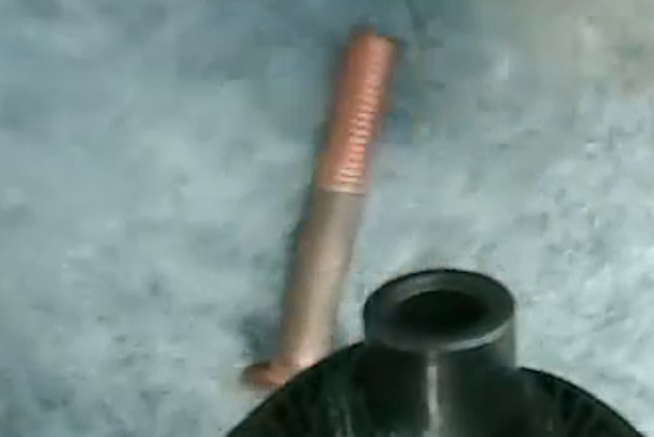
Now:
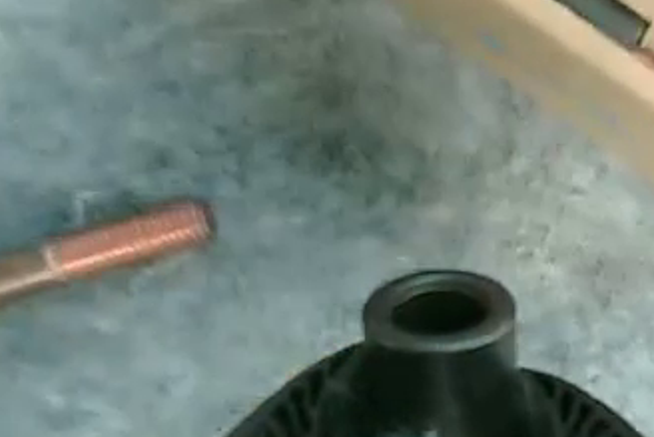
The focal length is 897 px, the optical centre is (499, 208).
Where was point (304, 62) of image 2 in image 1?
out of view
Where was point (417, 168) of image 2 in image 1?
out of view
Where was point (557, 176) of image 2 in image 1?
out of view
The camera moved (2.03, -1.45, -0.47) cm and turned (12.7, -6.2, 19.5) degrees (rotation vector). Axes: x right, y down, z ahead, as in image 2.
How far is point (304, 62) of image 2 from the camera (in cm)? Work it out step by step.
In image 1: out of view, so can't triangulate
Estimated depth ≈ 18.6 cm
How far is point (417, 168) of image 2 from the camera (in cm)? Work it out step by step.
In image 1: out of view, so can't triangulate
Estimated depth ≈ 18.3 cm
